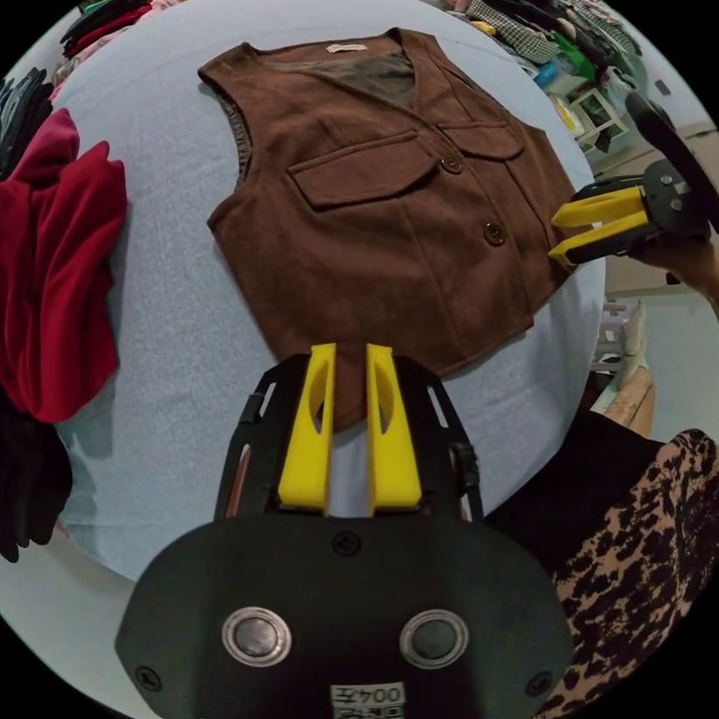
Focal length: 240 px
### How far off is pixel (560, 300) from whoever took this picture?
24.6cm

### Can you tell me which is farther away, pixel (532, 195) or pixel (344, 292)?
pixel (532, 195)

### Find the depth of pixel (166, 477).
17.2cm

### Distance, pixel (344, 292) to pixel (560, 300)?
27.6cm

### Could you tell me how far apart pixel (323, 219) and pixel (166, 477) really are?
27.3cm

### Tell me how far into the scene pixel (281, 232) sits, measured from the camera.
16.4cm

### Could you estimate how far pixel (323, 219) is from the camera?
17.6cm

